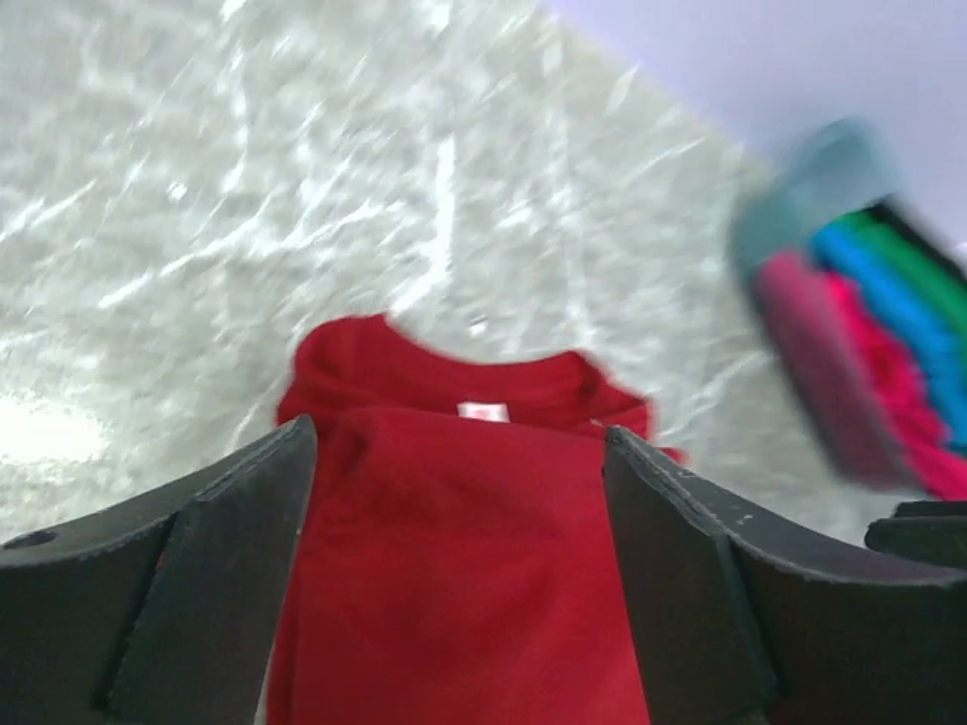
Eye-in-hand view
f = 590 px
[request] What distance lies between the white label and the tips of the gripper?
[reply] 0.21 m.
